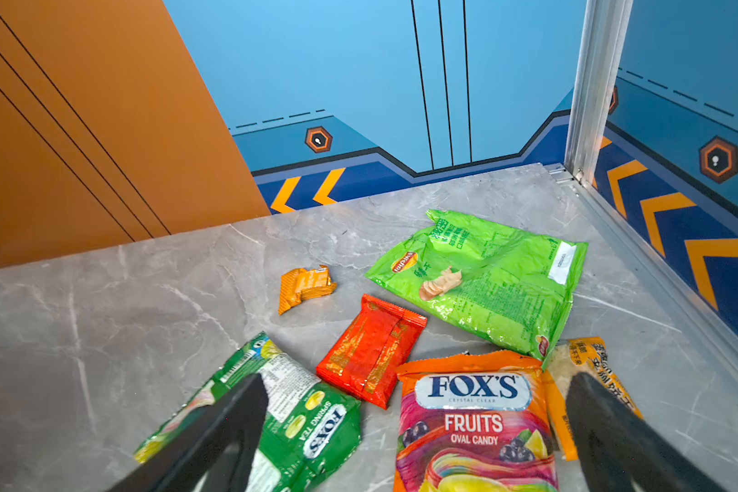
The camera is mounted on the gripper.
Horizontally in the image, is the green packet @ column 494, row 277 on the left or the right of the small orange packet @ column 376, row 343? Right.
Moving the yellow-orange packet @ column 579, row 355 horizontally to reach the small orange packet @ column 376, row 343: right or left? Left.
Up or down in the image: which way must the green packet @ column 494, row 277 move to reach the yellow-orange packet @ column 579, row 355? Down.
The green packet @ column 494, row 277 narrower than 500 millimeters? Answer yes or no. Yes.
